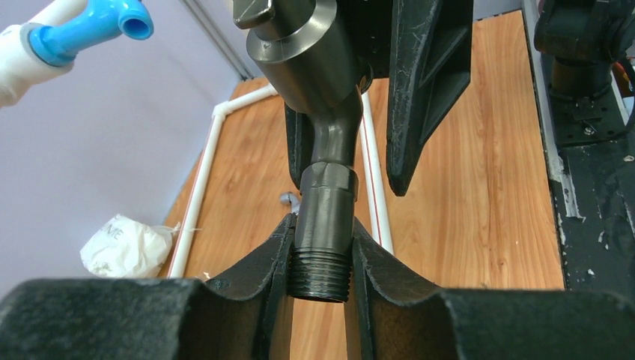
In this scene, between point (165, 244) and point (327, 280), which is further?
point (165, 244)

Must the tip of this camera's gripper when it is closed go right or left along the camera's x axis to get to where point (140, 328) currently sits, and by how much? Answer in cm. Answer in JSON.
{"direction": "left", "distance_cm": 1.6}

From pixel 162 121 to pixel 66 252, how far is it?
1.075 ft

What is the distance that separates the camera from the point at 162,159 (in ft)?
2.41

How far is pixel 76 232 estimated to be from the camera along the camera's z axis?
0.58m

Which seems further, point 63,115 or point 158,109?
point 158,109

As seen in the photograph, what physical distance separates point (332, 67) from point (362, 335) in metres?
0.08

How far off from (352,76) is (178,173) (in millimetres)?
739

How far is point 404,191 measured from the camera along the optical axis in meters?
0.12

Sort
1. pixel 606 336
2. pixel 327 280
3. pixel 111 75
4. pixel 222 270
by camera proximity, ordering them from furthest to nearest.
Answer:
pixel 111 75 → pixel 222 270 → pixel 327 280 → pixel 606 336

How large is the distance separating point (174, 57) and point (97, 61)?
7.16 inches

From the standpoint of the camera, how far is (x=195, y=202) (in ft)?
2.17

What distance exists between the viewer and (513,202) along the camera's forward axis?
0.41m

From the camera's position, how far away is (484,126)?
48.8 centimetres

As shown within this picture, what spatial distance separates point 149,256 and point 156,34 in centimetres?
51.2

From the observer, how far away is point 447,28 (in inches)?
5.42

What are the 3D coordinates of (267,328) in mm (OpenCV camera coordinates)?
(-11, 29, 65)

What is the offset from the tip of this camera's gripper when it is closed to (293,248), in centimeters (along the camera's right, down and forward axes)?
(-0.9, 0.5, -3.8)

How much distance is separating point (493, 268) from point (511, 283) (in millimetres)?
23

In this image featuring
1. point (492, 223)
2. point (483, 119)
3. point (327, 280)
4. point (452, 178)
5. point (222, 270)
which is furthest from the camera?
point (222, 270)

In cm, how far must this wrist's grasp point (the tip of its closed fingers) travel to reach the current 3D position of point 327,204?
3.7

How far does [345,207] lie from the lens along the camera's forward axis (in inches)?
4.56

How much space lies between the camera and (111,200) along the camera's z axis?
2.093 feet

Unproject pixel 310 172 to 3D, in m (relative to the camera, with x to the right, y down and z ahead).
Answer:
(-0.005, -0.004, 0.123)

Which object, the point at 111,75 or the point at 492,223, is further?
the point at 111,75

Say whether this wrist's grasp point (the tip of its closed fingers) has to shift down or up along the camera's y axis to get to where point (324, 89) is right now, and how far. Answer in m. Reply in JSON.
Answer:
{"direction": "up", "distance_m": 0.051}

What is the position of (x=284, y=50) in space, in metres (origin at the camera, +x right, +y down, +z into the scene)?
(-0.013, -0.043, 0.106)
